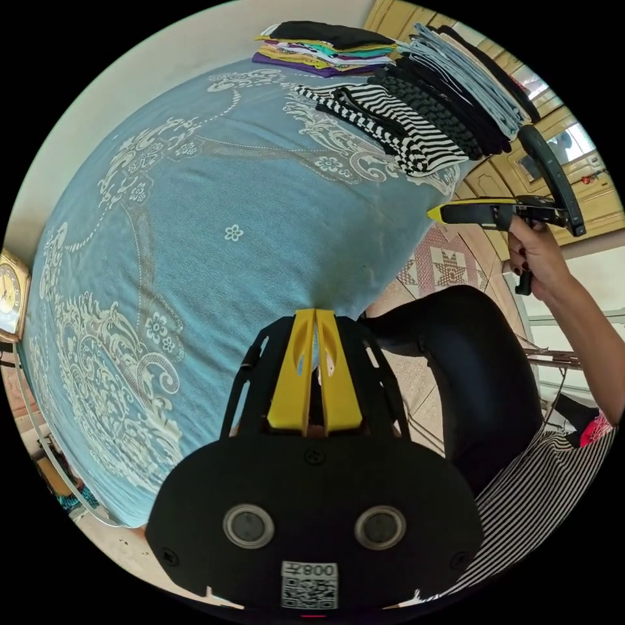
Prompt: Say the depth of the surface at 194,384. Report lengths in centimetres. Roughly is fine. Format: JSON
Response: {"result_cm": 19}

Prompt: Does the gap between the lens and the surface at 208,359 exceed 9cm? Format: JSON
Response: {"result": true}

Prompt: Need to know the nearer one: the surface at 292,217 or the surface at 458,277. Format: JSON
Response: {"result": "surface at 292,217"}

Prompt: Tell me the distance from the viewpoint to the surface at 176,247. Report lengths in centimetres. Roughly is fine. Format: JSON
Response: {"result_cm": 19}

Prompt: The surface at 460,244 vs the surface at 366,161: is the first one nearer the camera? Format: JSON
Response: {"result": false}

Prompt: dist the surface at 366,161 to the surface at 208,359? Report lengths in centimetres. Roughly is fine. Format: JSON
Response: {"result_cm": 38}

